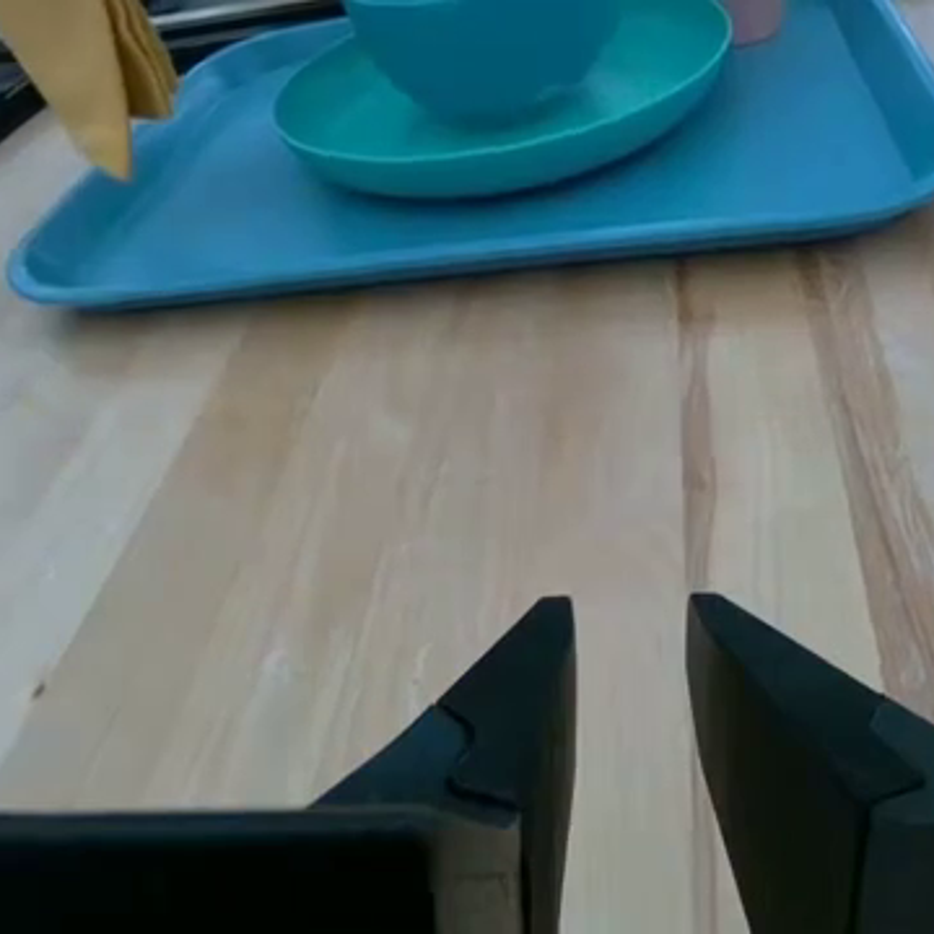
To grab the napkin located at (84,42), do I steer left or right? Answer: left
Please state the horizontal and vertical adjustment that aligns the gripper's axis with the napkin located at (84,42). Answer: left by 23.1cm, up by 11.5cm
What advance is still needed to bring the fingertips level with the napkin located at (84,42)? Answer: 34.7cm
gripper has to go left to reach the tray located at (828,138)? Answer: no
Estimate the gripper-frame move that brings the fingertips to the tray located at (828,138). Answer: right by 12.6cm, up by 7.2cm, forward by 33.8cm
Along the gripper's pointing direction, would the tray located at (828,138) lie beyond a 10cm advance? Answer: yes
